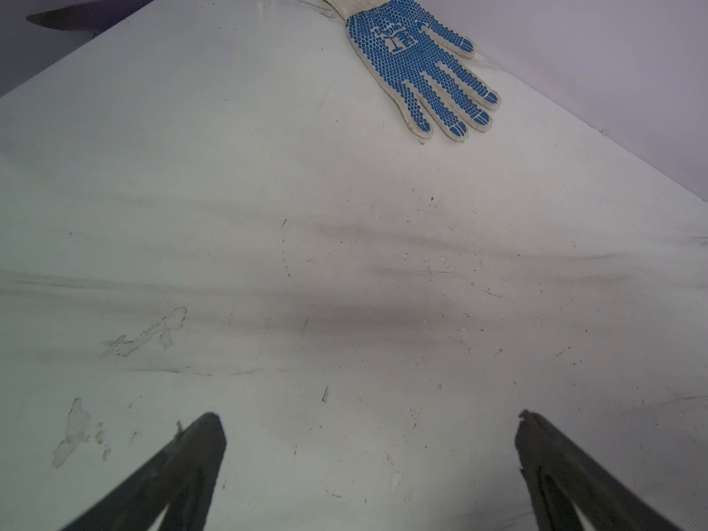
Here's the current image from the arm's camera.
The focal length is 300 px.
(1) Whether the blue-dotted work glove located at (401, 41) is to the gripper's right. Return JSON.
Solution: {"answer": true}
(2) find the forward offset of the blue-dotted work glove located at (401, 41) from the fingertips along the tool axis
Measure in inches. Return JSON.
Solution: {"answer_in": 13.1}
